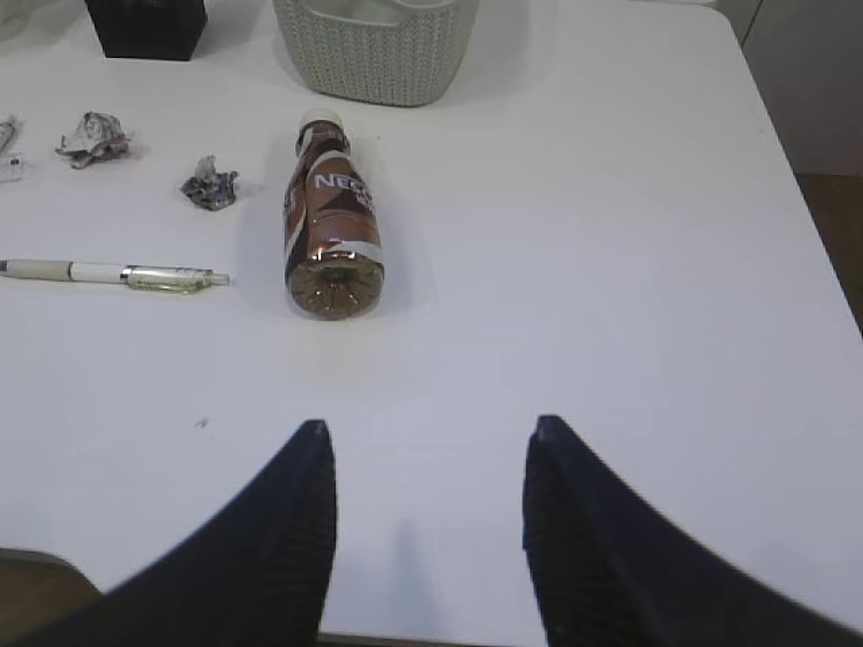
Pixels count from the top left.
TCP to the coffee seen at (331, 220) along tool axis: 264 millimetres
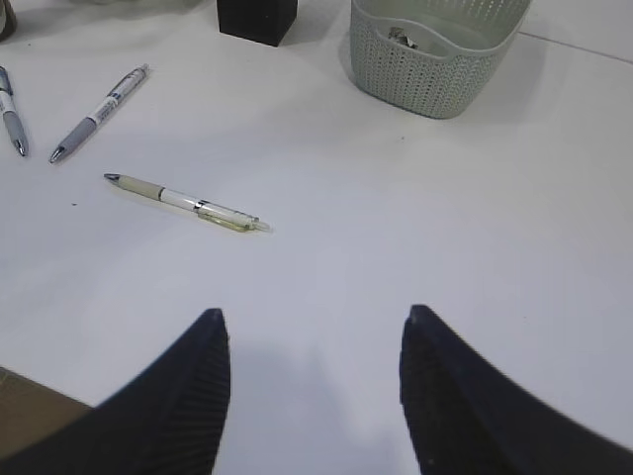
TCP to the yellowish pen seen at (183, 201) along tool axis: 278 millimetres
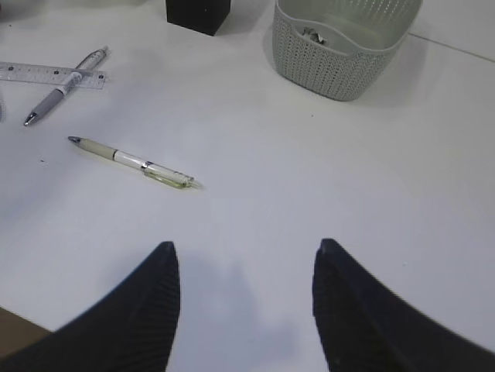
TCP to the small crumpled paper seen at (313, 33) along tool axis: 344 millimetres
